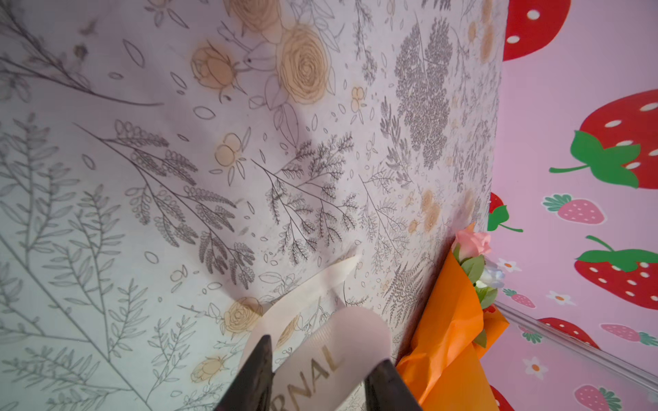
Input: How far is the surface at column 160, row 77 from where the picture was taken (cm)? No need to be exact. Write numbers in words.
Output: ten centimetres
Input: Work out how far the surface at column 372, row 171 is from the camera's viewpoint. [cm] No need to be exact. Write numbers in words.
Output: twenty-two centimetres
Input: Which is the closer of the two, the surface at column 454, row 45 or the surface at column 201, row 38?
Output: the surface at column 201, row 38
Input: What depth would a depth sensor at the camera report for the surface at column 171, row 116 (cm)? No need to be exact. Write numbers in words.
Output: eleven centimetres
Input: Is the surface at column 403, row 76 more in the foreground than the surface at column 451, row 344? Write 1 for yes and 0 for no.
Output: 1
